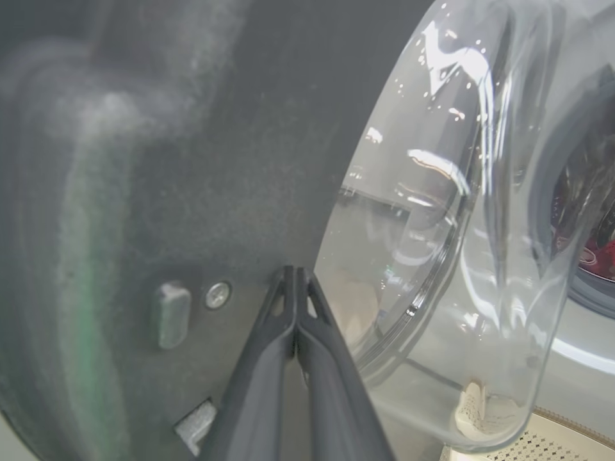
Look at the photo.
sensor-to-surface at <594, 265> distance:
43.6 centimeters
the surface at <600, 347> observed depth:
41.3 centimeters
range the surface at <606, 253> to the surface at <585, 443>:
26.3 centimeters
the surface at <590, 327> distance from viewpoint:
41.2 centimeters
3D dist the surface at <590, 327> to the surface at <592, 333>:
0.9 centimeters
distance camera to the surface at <592, 333>:
41.3 centimeters
